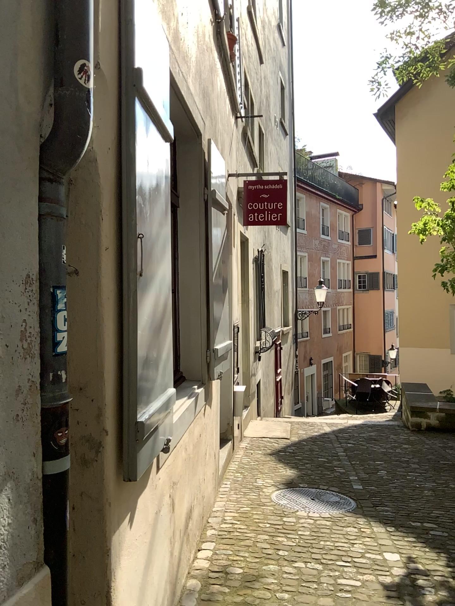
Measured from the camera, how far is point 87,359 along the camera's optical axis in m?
1.62

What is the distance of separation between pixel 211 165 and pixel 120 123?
2071mm

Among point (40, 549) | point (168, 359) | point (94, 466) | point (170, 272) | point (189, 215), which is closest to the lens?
point (40, 549)

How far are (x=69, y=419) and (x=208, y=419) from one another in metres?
2.25

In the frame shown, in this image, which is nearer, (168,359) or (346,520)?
(168,359)

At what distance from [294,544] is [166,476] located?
145cm

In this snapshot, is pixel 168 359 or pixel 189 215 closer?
pixel 168 359

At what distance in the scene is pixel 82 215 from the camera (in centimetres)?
159

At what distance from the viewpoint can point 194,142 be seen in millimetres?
3537

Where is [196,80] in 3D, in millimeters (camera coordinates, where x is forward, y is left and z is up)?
(3541, 223, 1552)

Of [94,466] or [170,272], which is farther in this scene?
[170,272]

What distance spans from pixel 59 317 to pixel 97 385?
1.19 feet

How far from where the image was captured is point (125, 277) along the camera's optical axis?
1677 mm

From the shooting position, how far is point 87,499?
163 centimetres

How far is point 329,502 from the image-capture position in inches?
161

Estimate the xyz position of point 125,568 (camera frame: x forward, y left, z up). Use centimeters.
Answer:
(176, 36, -93)

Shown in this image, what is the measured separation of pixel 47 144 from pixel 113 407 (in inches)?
33.4

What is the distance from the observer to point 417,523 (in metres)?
3.72

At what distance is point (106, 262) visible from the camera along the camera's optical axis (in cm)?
165

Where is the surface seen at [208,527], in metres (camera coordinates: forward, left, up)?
(3.53, 0.14, -1.59)

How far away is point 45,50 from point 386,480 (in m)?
4.55

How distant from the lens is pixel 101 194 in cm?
163

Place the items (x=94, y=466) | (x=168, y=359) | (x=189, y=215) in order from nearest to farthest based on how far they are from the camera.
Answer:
(x=94, y=466) → (x=168, y=359) → (x=189, y=215)
